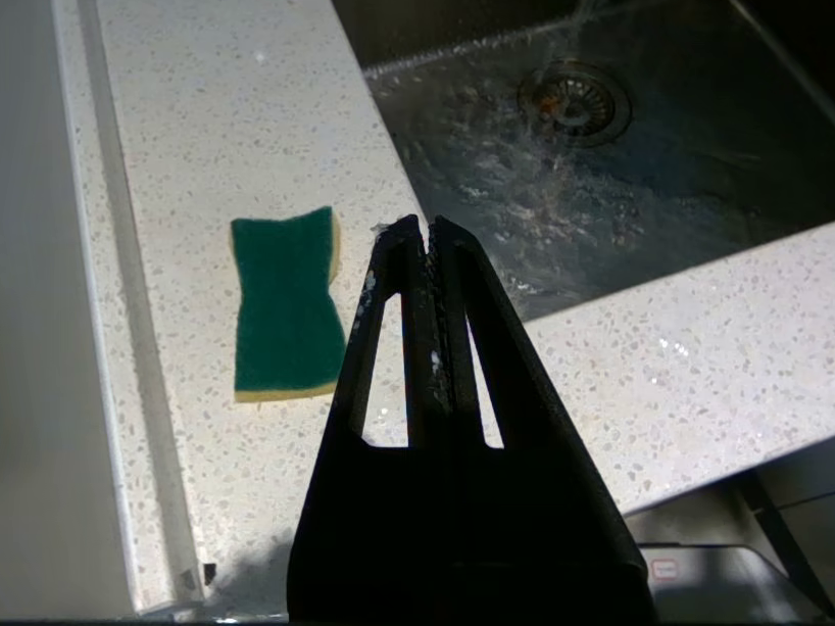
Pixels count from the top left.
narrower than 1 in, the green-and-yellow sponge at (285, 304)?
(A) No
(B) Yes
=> (A)
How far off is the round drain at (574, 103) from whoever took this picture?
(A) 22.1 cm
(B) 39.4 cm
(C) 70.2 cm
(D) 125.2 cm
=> (C)
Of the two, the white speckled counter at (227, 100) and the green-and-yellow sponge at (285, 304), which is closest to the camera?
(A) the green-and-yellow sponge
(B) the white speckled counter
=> (A)
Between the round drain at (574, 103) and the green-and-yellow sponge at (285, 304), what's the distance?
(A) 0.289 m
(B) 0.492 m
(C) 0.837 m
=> (B)
